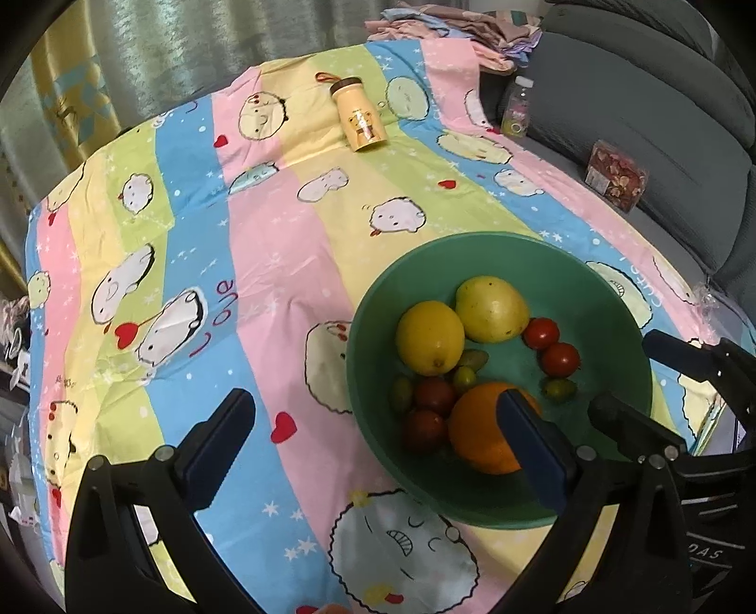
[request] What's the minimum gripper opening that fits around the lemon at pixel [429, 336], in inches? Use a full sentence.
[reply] The physical width of the lemon at pixel [429, 336] comes out to 2.0 in.
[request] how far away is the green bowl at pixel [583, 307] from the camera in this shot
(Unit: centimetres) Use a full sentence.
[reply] The z-distance from the camera to the green bowl at pixel [583, 307] is 20.0 cm.
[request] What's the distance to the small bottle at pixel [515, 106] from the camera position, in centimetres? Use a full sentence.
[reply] The distance from the camera to the small bottle at pixel [515, 106] is 49.1 cm.
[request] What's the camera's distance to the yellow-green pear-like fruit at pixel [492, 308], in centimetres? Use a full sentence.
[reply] The estimated depth of the yellow-green pear-like fruit at pixel [492, 308] from the camera is 21.1 cm.
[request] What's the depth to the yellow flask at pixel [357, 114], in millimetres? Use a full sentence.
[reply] The yellow flask at pixel [357, 114] appears at a camera distance of 416 mm.
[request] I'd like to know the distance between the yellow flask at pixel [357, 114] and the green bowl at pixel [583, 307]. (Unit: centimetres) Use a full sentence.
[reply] Going straight from the yellow flask at pixel [357, 114] to the green bowl at pixel [583, 307] covers 44.9 cm.
